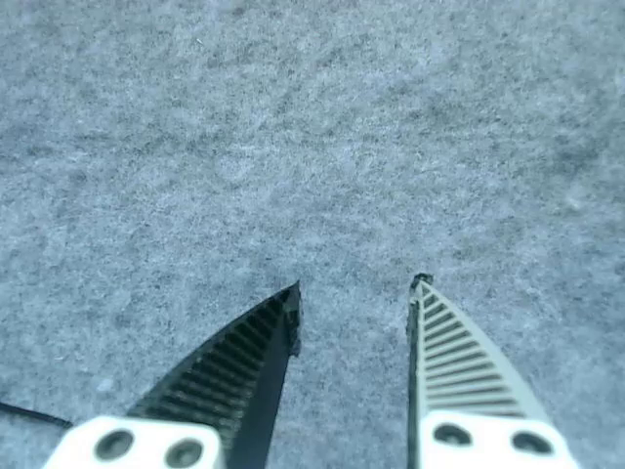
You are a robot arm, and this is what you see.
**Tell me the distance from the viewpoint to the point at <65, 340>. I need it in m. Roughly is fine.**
0.16m

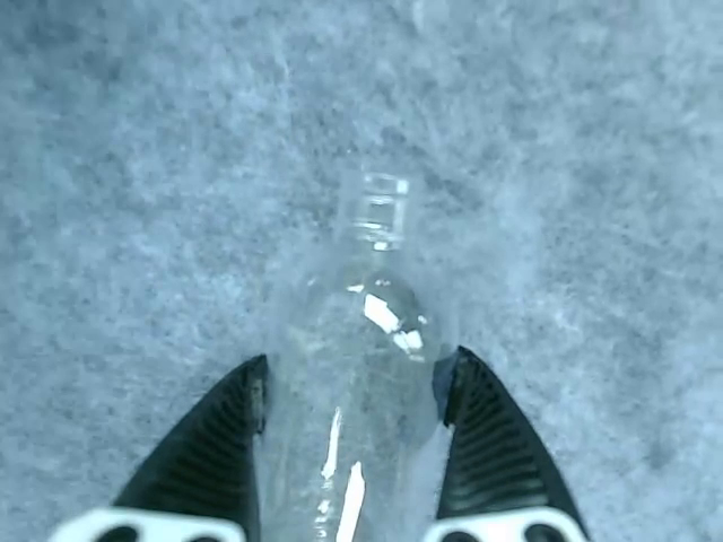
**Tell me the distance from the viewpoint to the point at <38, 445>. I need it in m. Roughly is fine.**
0.13m

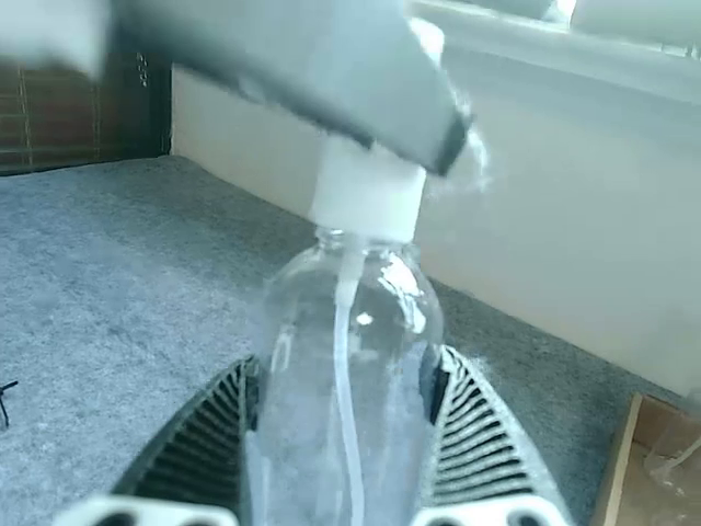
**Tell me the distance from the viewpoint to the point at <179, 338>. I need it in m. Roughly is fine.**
0.40m

